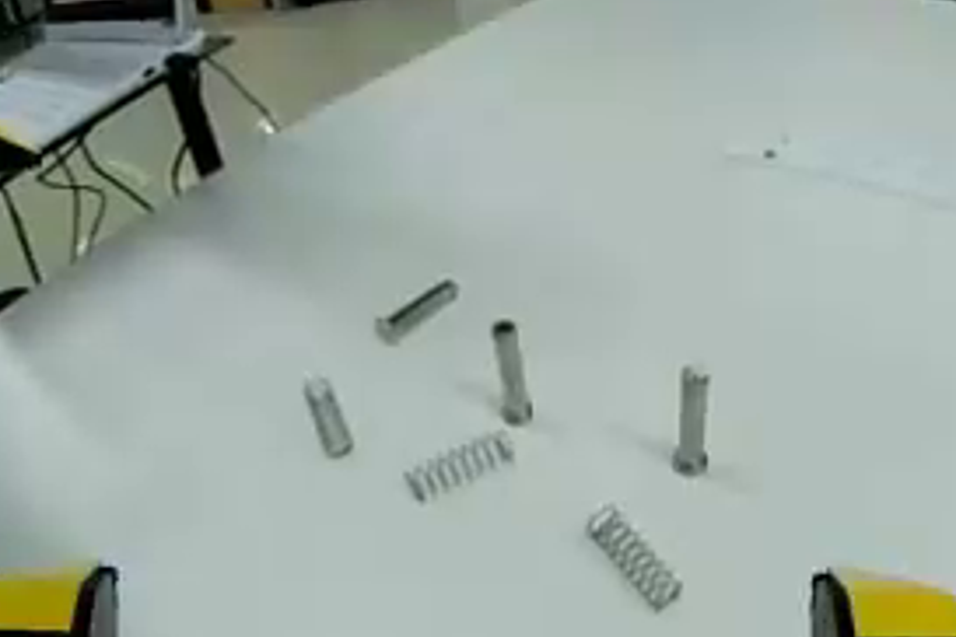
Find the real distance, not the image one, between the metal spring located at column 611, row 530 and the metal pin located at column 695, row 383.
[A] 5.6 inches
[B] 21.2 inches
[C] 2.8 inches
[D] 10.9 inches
C
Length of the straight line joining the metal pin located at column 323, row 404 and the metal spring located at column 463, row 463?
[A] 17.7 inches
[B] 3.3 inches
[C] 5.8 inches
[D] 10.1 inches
B
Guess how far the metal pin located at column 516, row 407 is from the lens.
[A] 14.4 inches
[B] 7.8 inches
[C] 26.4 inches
A
